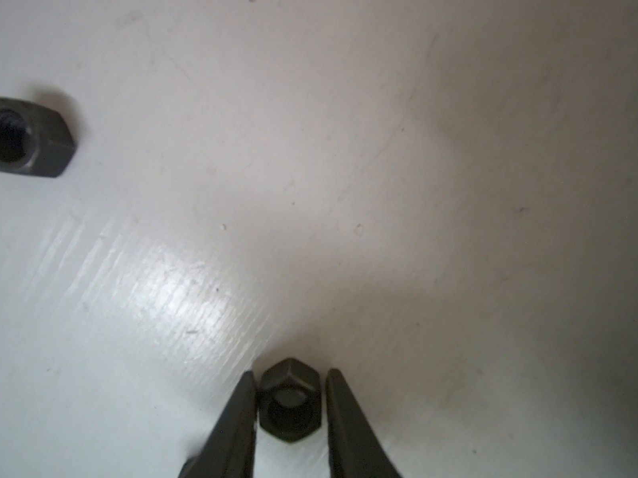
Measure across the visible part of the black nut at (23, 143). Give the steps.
Actual size ≈ 2.0 cm
Opposite edges: (19, 173), (30, 102)
Size in the image = √((30 - 19)² + (173 - 102)²) = 72 px
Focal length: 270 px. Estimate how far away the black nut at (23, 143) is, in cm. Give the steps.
Distance = focal length · actual size / size in the image = 270 · 2.0 / 72 = 7.5 cm
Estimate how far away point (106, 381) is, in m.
0.096
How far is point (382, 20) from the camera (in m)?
0.083
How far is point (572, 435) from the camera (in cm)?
9.8
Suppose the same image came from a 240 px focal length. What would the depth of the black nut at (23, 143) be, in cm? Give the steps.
Distance = focal length · actual size / size in the image = 240 · 2.0 / 72 = 6.7 cm
